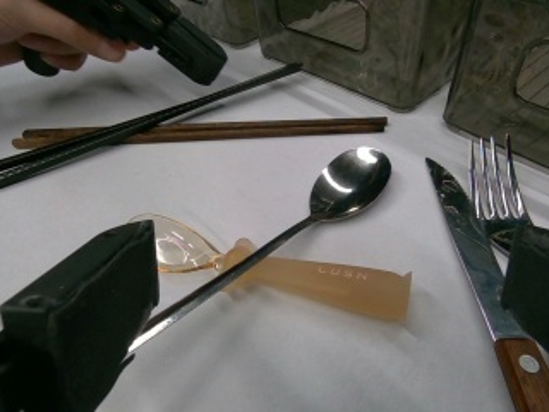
Work out how far the knife @ x=477, y=249 is from the camera's viewpoint. Answer in a sentence.
Answer: From where the picture was taken, the knife @ x=477, y=249 is about 15.6 cm away.
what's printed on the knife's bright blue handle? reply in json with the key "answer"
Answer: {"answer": "the knife's handle isn't bright blue, it's brown and looks like wood"}
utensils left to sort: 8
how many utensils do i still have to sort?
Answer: you still have 8 utensils left to sort.
Is the black chopsticks @ x=98, y=138 more in the foreground than the amber spoon @ x=306, y=278?
Answer: nope
Can you measure the knife @ x=477, y=249 to the amber spoon @ x=306, y=278? Answer in a sentence.
Answer: The knife @ x=477, y=249 and the amber spoon @ x=306, y=278 sit about 7.6 cm from each other.
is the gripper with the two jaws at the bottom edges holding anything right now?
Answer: no, nothing gripped
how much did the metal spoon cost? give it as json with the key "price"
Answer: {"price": "can't tell from the photo"}
What distance separates the spot at pixel x=414, y=181 from the camera? Answer in a sentence.
Answer: Measured from the camera, the spot at pixel x=414, y=181 is 19.3 cm away.
